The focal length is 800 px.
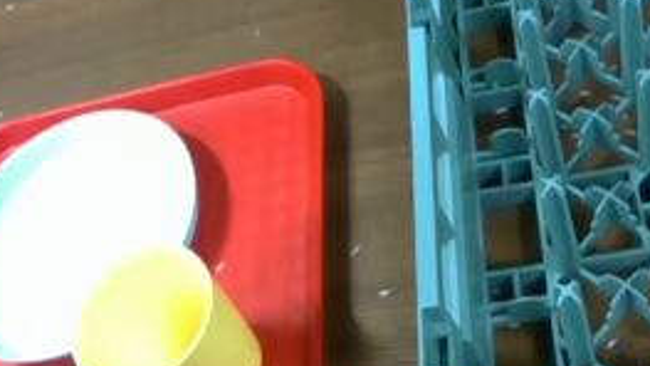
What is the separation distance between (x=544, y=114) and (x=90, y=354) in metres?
0.254

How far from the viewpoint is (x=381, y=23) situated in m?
0.573

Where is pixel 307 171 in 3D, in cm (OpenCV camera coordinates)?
(-0.9, -0.7, 52.2)

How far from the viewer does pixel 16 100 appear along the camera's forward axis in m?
0.677

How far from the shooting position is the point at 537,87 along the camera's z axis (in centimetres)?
44.5

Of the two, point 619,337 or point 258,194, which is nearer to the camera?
point 619,337

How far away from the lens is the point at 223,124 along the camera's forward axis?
573mm

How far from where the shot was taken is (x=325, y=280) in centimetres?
47.2

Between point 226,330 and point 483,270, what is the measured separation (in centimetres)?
13.7

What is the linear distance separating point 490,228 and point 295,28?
23.6 centimetres

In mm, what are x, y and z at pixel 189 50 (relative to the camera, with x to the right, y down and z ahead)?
(-100, -100, 632)

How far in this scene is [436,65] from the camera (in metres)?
0.422

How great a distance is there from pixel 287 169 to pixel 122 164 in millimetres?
126

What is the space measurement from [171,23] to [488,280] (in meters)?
0.360

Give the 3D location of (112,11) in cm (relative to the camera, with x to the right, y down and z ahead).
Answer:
(-17.2, -14.1, 69.4)

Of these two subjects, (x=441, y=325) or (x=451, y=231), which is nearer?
(x=441, y=325)

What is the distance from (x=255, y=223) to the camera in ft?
1.691

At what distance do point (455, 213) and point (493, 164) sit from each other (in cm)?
7.7

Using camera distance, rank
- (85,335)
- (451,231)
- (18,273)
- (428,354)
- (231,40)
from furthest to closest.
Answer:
(231,40) > (18,273) > (85,335) > (451,231) > (428,354)

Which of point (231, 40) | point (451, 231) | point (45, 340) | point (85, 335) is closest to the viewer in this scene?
point (451, 231)

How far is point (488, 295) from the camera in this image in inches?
16.36

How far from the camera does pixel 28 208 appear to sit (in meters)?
0.592

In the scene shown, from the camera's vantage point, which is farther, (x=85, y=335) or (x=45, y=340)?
(x=45, y=340)
